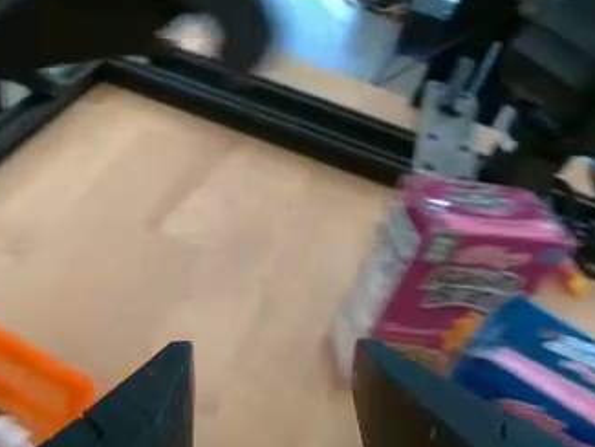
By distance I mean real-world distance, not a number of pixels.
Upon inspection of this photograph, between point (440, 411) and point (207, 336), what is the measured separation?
26.9 centimetres

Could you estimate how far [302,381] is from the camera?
331 mm

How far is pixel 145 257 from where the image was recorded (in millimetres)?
366

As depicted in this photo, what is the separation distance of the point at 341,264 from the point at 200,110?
0.192 meters

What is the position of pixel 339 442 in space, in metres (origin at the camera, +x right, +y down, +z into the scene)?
(0.021, 0.114, 0.308)

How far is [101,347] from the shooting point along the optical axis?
306mm

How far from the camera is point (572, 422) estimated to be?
21.1 cm

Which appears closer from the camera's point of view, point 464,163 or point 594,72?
point 594,72

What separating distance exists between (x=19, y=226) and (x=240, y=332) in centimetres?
15.4

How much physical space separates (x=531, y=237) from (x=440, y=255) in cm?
4.2

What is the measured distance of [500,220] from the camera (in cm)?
28.6

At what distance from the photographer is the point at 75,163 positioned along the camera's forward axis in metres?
0.414

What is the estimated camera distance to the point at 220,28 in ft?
0.539

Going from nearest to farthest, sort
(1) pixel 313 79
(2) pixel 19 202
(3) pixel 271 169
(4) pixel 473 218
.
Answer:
1. (4) pixel 473 218
2. (2) pixel 19 202
3. (3) pixel 271 169
4. (1) pixel 313 79

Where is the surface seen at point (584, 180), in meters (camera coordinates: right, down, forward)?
(0.267, -0.039, 0.601)

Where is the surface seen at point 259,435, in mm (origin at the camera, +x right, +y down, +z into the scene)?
(-20, 108, 297)

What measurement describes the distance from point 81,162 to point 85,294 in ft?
0.419

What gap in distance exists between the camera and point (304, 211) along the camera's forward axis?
0.452 metres

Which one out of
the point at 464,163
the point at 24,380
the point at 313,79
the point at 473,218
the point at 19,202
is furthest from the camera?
the point at 313,79

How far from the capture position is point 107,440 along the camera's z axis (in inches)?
2.53

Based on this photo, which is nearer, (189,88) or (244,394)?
(244,394)

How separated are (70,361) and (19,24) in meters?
0.172

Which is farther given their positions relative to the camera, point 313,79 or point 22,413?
point 313,79
